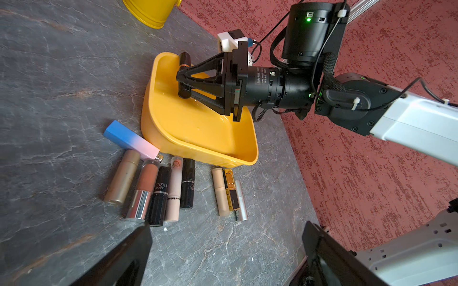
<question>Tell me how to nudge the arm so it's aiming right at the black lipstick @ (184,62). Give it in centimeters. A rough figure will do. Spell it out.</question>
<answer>Seven centimetres to the left; eight centimetres up</answer>
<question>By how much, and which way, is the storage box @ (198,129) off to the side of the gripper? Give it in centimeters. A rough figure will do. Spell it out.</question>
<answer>Six centimetres to the left</answer>
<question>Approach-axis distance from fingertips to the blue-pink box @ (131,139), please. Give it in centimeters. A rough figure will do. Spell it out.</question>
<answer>Fourteen centimetres</answer>
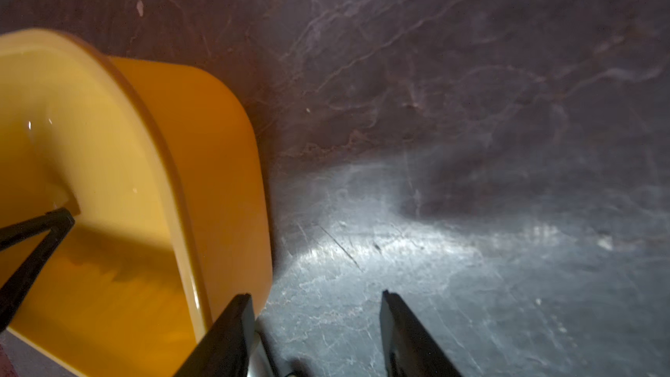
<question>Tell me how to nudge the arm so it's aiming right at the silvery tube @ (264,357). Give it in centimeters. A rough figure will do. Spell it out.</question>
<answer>Three centimetres to the left; ten centimetres down</answer>
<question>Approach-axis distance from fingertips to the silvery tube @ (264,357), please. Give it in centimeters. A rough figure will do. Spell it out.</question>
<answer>Four centimetres</answer>
